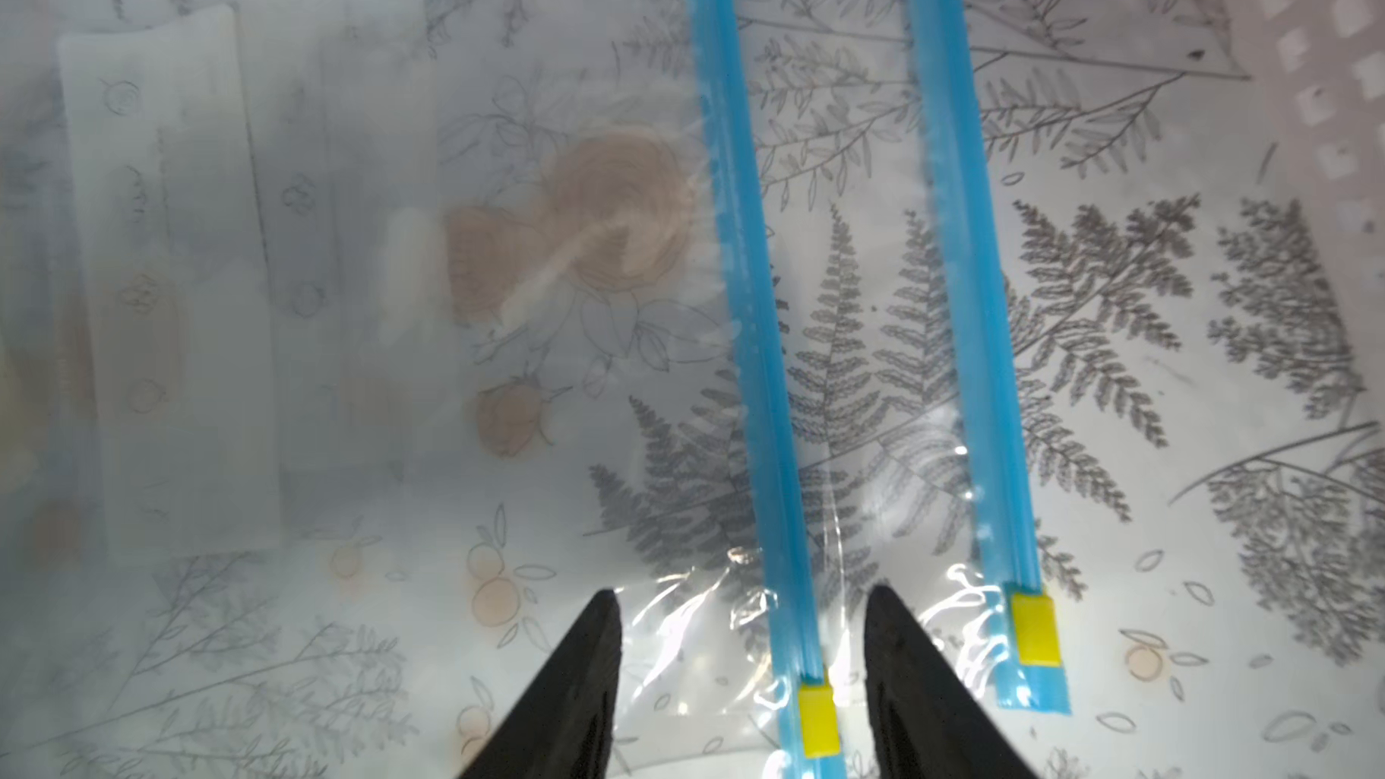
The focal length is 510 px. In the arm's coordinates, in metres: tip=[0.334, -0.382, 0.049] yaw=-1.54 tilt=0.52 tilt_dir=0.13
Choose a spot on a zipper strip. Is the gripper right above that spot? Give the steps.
Zipper strip: at (797, 660)
Where the gripper would land: (744, 546)
Offset right in the picture: about 0.013 m
Offset up in the picture: about -0.024 m
Picture right, in the arm's axes = (cos(yaw), sin(yaw)) = (cos(-1.54), sin(-1.54)) = (0.031, -1.000)
Picture up, in the arm's axes = (-sin(yaw), cos(yaw)) = (1.000, 0.031)
Move = offset right * picture right + offset up * picture up = 0.013 * (0.031, -1.000) + (-0.024) * (1.000, 0.031) = (-0.024, -0.014) m
Goal = tip + move = (0.334, -0.382) + (-0.024, -0.014) = (0.310, -0.396) m
Distance to move = sqrt((-0.024)^2 + (-0.014)^2) = 0.028 m
Lined up (within 0.02 m)? 0.028 >= 0.02, so no
